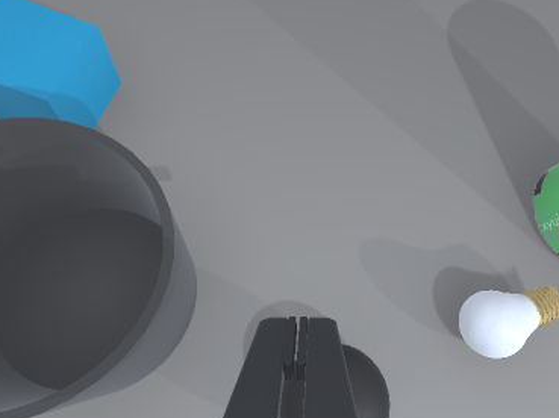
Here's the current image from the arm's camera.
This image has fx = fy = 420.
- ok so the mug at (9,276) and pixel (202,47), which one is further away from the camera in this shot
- Pixel (202,47)
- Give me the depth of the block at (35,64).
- 0.177 m
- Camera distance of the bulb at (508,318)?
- 0.170 m
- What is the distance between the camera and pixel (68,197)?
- 0.180 m
